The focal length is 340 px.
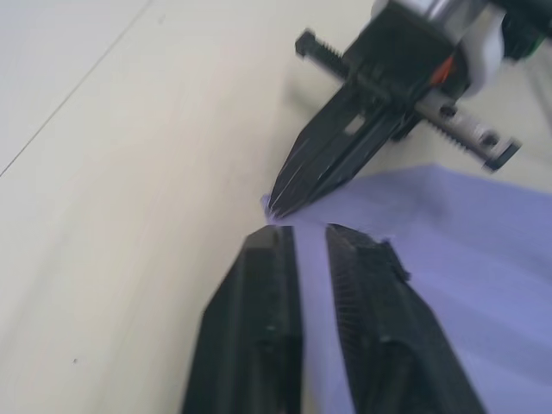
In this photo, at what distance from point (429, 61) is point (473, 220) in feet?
0.300

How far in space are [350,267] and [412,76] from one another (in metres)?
0.107

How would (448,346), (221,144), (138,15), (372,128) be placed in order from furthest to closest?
(138,15) > (221,144) > (372,128) > (448,346)

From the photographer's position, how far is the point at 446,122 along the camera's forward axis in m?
0.145

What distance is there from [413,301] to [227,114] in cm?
18.3

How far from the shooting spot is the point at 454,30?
14.8 centimetres

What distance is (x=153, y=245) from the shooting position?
0.585 ft

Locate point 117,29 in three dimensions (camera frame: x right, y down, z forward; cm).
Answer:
(-12.9, -14.4, 27.3)

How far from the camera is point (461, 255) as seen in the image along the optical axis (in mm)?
174

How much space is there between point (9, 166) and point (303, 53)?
0.190 m

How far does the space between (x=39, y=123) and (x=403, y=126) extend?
225 millimetres

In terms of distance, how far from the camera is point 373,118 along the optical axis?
15.3 cm

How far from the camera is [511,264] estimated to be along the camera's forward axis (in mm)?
171

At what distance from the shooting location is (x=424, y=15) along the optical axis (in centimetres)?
14.2

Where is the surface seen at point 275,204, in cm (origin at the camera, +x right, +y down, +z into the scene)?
(0.0, -0.1, 16.4)

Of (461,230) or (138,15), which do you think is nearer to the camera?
(461,230)

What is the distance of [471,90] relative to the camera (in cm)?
17.6

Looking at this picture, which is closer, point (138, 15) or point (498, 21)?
point (498, 21)

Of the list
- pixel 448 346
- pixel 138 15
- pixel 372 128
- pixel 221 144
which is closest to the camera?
pixel 448 346

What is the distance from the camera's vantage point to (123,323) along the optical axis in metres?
0.162

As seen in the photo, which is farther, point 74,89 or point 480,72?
point 74,89

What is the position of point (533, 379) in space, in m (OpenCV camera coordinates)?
(0.118, 0.079, 0.154)

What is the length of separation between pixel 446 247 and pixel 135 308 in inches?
6.33
